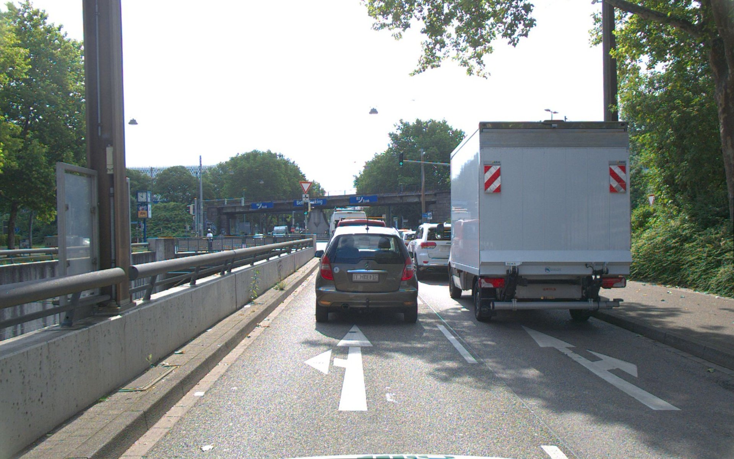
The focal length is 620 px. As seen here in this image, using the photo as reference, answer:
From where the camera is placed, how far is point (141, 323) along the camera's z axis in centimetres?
599

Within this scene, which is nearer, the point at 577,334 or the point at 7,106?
the point at 577,334

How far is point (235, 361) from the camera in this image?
728cm

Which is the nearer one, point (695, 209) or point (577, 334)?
point (577, 334)

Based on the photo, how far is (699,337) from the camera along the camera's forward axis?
814 cm

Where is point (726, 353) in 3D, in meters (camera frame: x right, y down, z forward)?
(4.24, 1.45, 7.39)

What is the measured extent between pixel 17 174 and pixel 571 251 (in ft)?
131

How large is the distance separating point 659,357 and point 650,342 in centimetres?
104

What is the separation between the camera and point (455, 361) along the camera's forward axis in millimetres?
7320

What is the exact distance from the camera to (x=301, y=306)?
493 inches

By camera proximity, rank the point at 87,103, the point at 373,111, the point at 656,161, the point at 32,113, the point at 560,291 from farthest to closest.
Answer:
the point at 87,103 > the point at 32,113 > the point at 373,111 > the point at 656,161 > the point at 560,291

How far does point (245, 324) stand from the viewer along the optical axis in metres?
9.04

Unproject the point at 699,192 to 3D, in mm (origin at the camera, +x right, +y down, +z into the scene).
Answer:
(8379, -802, 15832)

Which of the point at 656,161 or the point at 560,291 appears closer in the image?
the point at 560,291

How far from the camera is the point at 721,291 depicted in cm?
1248

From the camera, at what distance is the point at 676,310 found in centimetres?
1050

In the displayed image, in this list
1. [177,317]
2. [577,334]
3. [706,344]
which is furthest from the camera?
[577,334]

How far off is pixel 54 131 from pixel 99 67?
42.2 m

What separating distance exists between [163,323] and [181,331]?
575 millimetres

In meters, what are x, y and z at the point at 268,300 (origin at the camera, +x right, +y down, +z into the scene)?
(-2.09, 1.41, 12.32)

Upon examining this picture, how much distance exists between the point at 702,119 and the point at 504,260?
34.4 feet

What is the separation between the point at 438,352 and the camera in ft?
26.0

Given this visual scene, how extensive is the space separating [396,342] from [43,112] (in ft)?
130
